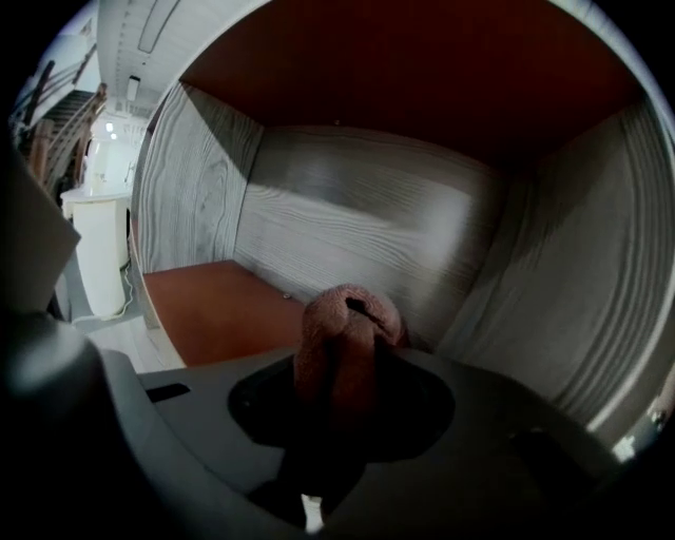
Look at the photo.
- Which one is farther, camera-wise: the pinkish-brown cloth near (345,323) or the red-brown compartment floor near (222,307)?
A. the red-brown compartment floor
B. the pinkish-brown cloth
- A. the red-brown compartment floor
